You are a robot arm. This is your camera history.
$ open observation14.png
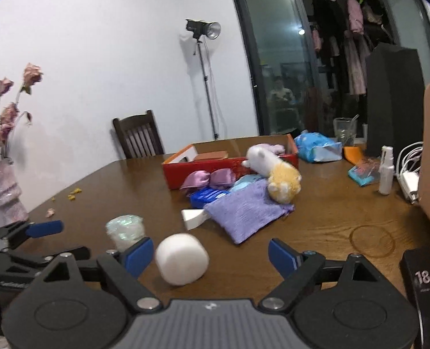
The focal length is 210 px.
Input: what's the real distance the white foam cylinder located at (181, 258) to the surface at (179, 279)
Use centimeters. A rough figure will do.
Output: 3 cm.
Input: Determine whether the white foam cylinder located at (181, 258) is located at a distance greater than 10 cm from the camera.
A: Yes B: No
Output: A
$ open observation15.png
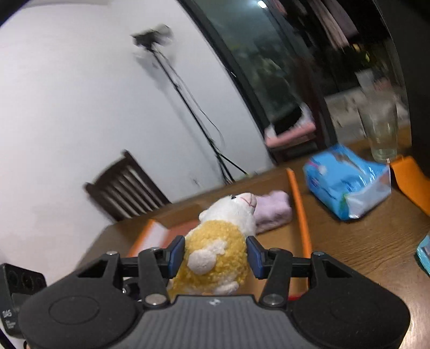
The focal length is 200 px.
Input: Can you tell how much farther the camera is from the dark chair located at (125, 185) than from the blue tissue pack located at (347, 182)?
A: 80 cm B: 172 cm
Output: A
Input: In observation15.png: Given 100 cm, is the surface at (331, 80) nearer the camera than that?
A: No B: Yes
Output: A
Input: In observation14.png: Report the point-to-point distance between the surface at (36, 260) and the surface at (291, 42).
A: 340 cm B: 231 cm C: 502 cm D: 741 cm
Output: B
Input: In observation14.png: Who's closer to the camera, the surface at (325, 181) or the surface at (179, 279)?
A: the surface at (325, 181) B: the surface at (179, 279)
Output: B
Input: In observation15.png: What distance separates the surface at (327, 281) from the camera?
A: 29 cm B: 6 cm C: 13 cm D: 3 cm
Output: B
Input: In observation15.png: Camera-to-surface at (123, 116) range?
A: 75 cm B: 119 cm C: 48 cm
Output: B
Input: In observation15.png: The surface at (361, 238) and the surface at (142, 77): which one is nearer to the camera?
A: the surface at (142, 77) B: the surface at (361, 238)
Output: B
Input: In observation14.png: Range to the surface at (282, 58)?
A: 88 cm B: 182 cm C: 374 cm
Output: B
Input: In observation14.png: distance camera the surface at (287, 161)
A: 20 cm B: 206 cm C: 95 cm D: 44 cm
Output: D
